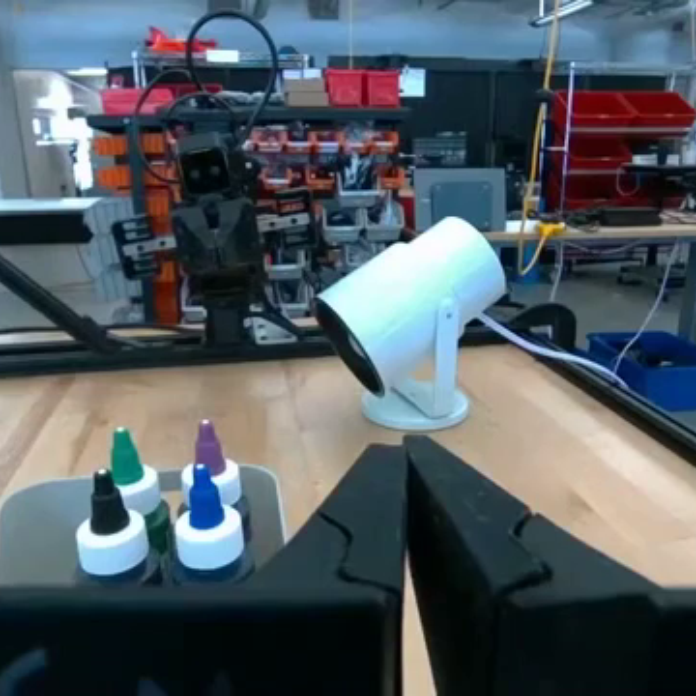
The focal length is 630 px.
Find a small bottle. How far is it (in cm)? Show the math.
Pixel: (211, 559)
Endpoints: (174, 524), (240, 524)
Size in the image = 240 - 174 = 66 px
Physical size ≈ 2.7 cm
Distance from the camera = focal length × physical size / size in the image = 630 × 2.7 / 66 = 25.8 cm
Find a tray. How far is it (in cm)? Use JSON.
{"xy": [43, 511], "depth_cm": 32.0}
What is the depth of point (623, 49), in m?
4.598
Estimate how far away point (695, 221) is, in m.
2.673
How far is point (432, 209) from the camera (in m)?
2.293
